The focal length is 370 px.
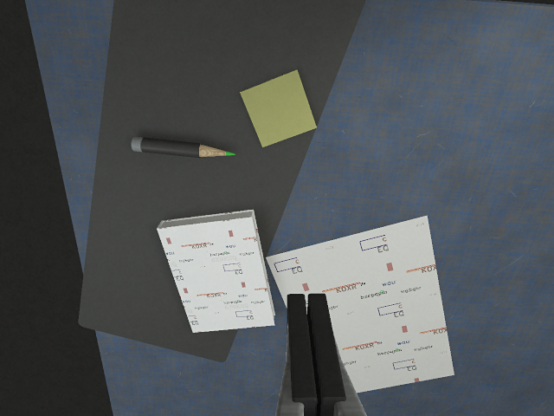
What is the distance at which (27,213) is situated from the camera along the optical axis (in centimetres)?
141.1

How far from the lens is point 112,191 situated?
17.71 inches

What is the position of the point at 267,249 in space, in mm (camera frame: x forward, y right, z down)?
(481, -13, 54)

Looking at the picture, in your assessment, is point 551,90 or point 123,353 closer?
point 551,90

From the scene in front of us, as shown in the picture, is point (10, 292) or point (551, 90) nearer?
point (551, 90)

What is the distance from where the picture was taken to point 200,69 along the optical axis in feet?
1.255

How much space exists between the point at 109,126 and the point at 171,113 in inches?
2.92

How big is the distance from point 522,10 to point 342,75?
0.577 feet

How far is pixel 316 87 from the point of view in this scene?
38.7cm

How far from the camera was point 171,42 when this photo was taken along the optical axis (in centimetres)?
37.1

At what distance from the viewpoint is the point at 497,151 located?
0.412m

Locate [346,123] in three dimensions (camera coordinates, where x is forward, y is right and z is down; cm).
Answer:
(40.4, 7.6, -9.3)

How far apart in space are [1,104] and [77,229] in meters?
1.061

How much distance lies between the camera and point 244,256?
1.519 feet

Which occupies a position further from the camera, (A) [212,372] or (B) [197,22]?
(A) [212,372]

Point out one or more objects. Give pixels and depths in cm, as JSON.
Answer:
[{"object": "book", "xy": [219, 270], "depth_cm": 47.4}, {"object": "marker", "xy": [175, 147], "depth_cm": 40.5}, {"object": "tile", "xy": [279, 108], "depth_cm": 39.4}]

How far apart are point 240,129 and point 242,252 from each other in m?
0.152

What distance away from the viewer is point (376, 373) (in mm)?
580
